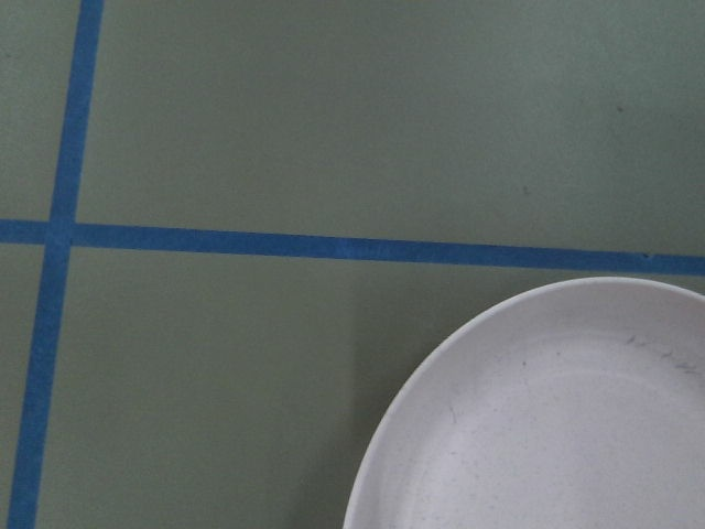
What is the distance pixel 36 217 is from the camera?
8.34 inches

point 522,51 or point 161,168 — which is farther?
point 522,51

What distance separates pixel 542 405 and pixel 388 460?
2.82 inches

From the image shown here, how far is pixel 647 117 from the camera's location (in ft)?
0.847

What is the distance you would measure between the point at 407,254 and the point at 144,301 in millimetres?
113

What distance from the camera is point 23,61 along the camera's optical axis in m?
0.222

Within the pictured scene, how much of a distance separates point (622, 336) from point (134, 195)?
0.216 metres

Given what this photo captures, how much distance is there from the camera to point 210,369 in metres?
0.211

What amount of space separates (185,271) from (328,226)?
0.210 feet

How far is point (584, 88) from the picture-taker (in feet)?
0.842

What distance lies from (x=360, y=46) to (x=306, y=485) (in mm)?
198

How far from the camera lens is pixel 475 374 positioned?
20.6 centimetres

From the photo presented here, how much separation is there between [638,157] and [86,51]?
0.264 m

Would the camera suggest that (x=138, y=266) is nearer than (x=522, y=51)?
Yes

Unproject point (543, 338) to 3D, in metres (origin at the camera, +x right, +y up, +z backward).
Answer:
(0.079, -0.030, -0.212)

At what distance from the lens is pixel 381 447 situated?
18.5 centimetres

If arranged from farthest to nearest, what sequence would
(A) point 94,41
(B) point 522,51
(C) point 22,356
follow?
(B) point 522,51 → (A) point 94,41 → (C) point 22,356

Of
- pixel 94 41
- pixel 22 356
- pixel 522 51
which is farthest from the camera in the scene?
pixel 522 51

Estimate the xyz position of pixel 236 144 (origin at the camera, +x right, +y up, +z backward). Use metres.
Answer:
(-0.052, 0.055, -0.228)

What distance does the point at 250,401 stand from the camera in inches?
8.29

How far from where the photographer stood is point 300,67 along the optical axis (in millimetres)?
239

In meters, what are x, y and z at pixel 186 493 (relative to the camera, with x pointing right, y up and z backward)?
(-0.065, -0.089, -0.202)

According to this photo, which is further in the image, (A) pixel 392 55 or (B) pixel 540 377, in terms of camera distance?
(A) pixel 392 55
